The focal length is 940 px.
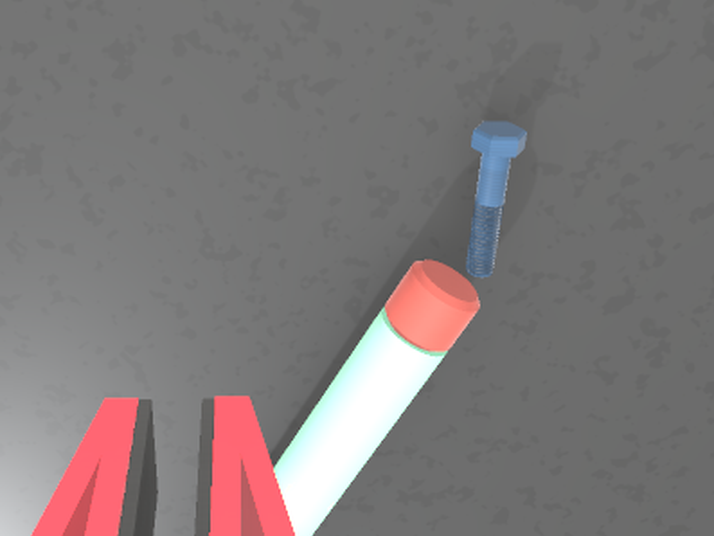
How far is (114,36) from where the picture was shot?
0.394ft

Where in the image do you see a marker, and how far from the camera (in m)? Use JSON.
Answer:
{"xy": [369, 396], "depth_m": 0.139}

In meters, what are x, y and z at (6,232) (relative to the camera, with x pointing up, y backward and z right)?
(0.005, -0.133, -0.051)

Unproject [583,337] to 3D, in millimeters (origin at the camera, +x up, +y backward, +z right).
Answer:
(-10, -150, 34)

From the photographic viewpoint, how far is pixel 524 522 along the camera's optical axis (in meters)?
0.168

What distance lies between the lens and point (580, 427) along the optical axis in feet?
0.520

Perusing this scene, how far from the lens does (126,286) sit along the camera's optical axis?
0.139 m

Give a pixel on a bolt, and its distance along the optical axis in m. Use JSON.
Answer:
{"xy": [491, 189], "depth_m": 0.130}

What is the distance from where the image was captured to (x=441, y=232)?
13.9 cm

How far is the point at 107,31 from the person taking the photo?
0.393 ft

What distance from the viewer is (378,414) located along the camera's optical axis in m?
0.140

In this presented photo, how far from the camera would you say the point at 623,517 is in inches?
6.66
